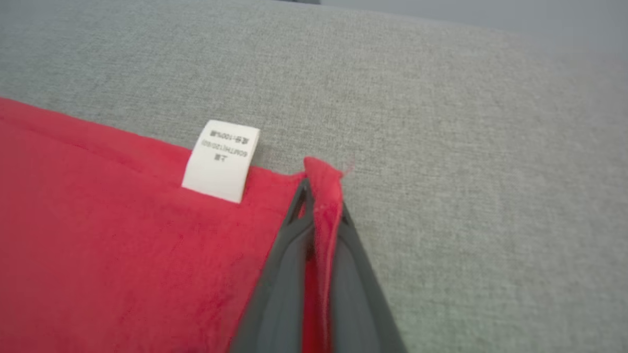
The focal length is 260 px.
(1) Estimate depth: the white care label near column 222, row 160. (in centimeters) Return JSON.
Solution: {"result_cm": 10.0}
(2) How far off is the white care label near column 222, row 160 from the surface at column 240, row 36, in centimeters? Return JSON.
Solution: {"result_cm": 10.8}
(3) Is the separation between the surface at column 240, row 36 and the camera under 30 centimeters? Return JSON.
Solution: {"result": true}
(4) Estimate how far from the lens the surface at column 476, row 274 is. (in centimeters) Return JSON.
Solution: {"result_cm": 9.7}
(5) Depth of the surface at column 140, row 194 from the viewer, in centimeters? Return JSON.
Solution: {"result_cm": 10.4}
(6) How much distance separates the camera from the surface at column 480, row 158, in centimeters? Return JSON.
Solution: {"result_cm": 12.2}
